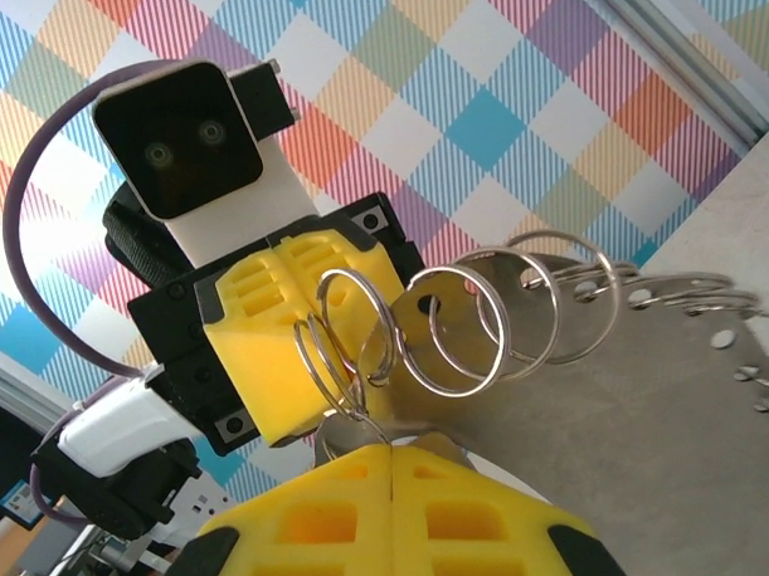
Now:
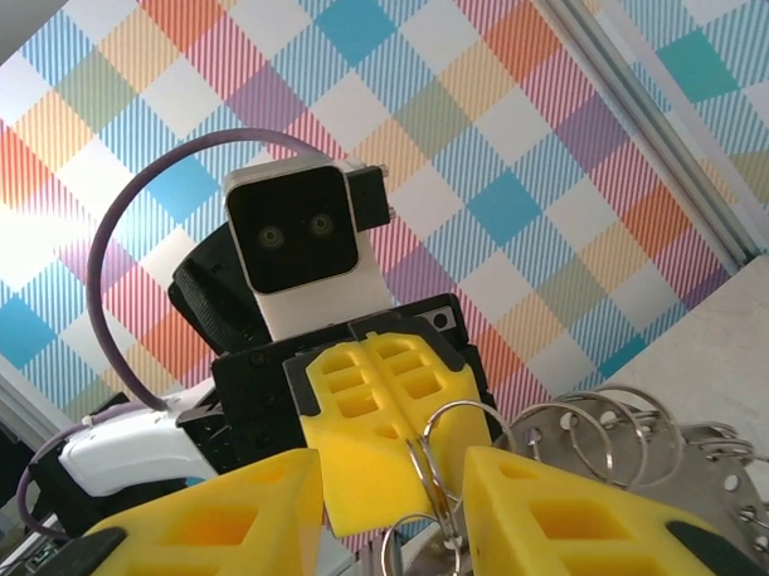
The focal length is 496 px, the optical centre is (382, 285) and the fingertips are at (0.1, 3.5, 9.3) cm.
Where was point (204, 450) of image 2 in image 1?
[176, 406]
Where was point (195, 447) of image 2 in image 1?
[167, 404]
